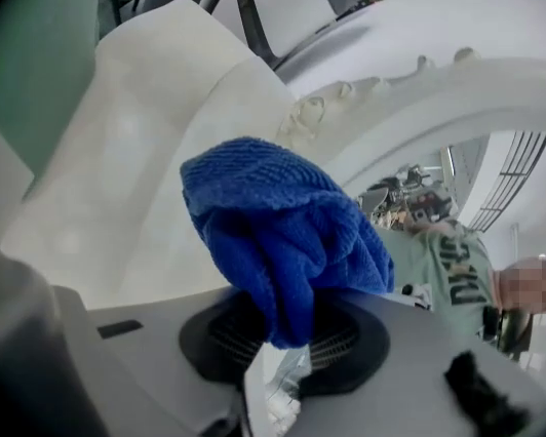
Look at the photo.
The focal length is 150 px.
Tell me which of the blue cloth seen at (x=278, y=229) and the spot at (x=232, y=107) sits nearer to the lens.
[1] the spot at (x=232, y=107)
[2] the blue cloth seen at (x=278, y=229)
2
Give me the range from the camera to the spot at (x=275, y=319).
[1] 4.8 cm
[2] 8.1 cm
2
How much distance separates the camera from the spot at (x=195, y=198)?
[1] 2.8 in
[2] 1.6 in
1
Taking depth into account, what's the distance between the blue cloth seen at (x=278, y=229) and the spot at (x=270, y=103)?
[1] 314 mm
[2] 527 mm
1
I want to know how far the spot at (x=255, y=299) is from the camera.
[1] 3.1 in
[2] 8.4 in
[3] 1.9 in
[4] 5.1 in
1
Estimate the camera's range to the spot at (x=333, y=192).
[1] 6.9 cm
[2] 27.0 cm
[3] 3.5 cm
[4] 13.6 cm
1
